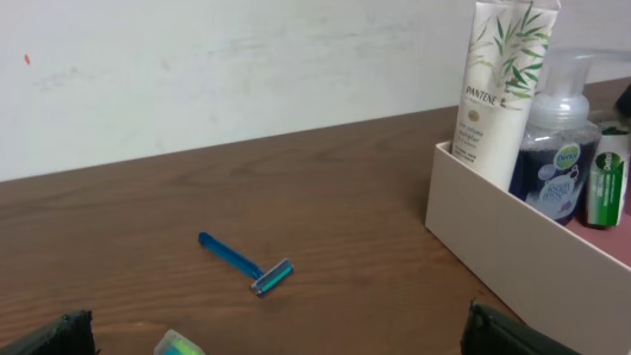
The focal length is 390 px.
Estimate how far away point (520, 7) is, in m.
0.26
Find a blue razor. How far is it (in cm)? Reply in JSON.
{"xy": [269, 279], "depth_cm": 33.7}
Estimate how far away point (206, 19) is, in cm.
52.0
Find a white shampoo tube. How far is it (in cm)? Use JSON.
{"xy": [514, 18], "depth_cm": 26.1}
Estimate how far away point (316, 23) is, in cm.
54.9
